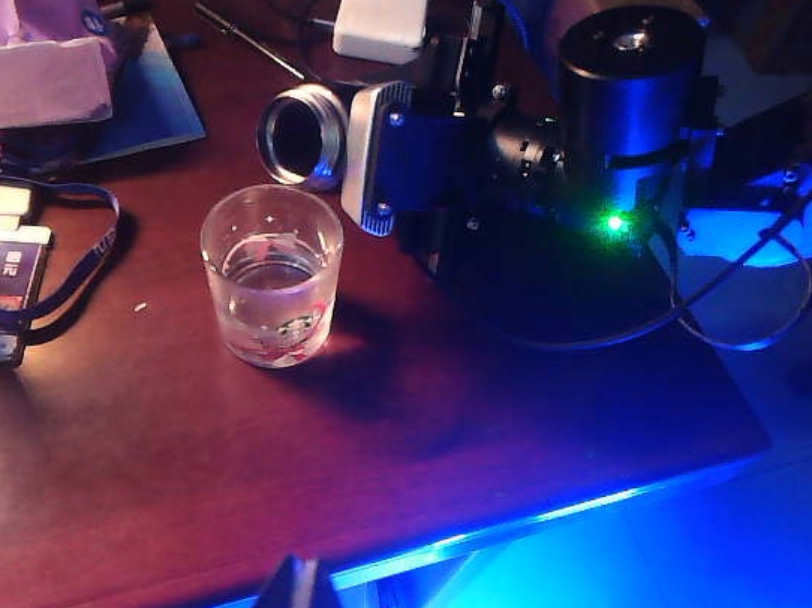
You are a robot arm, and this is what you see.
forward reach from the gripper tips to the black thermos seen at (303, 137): 29.3 centimeters.
